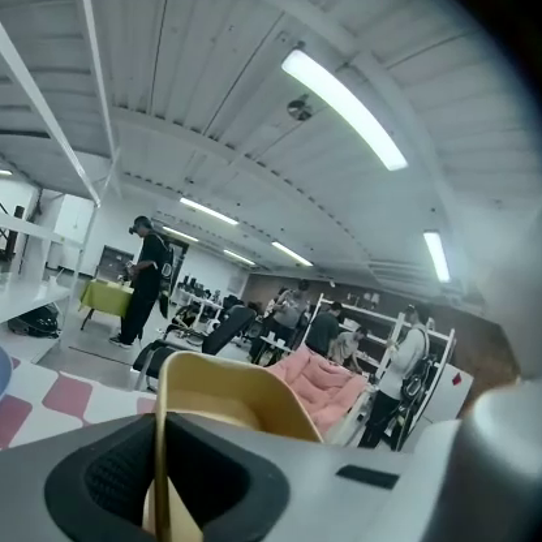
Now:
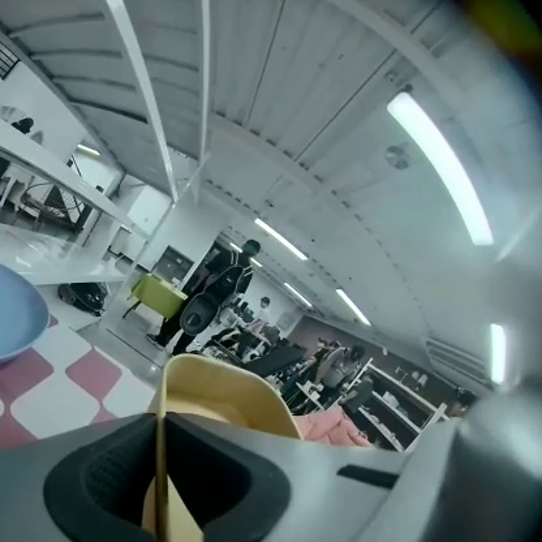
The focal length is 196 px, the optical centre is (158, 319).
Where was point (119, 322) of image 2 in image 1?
[78, 336]
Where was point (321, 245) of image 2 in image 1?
[247, 207]
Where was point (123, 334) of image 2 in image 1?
[86, 346]
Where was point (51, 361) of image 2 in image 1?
[27, 399]
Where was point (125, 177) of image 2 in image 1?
[43, 192]
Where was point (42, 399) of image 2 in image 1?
[32, 434]
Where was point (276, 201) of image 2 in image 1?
[195, 176]
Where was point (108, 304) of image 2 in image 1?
[62, 322]
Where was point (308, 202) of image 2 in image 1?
[225, 171]
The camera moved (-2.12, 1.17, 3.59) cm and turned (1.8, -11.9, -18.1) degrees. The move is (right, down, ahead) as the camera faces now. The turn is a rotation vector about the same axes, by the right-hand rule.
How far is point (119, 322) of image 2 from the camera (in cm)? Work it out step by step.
Match in image 1: (78, 336)
Lens distortion: small
Corrected for the turn = (78, 336) rotated by (-1.8, 11.9, 18.1) degrees = (120, 323)
Disparity in x = 120 - 119 = 1 px, too small to triangulate
Depth by eye ≈ 232.9 cm
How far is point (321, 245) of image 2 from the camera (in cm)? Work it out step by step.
Match in image 1: (247, 207)
Lens distortion: too large to triangulate
Depth by eye ≈ 290.0 cm
